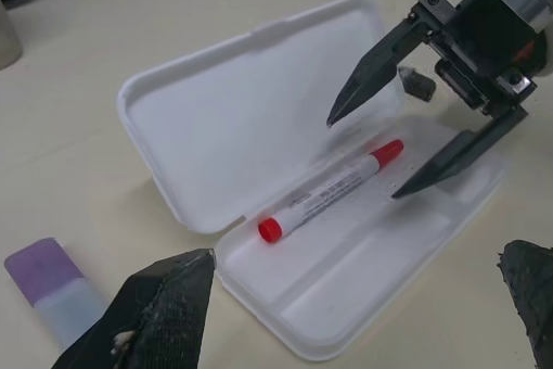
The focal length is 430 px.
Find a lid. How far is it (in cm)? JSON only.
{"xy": [226, 121], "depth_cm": 23.9}
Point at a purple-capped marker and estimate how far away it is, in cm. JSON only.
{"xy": [42, 270], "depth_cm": 21.3}
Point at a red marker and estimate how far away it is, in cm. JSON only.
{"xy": [324, 194], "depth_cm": 27.2}
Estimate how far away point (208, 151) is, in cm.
23.4
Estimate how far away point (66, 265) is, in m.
0.219
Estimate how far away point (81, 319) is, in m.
0.201
